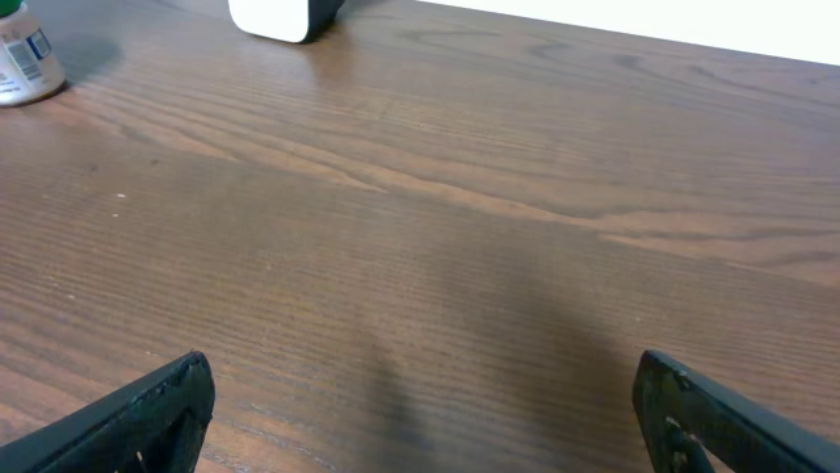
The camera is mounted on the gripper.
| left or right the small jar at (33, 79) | left |
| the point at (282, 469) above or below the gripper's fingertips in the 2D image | below |
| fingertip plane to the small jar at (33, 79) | 27.8 centimeters |
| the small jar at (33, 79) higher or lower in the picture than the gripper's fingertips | higher |
